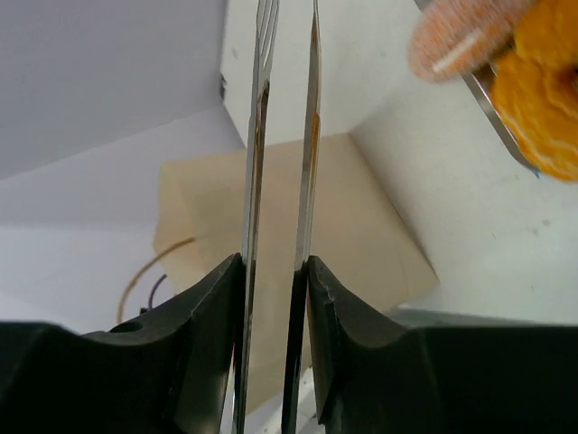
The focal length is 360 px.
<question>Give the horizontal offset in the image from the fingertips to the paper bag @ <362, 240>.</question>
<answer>right: 9.8 centimetres</answer>
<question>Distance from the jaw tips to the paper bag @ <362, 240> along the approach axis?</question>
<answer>approx. 18.6 centimetres</answer>
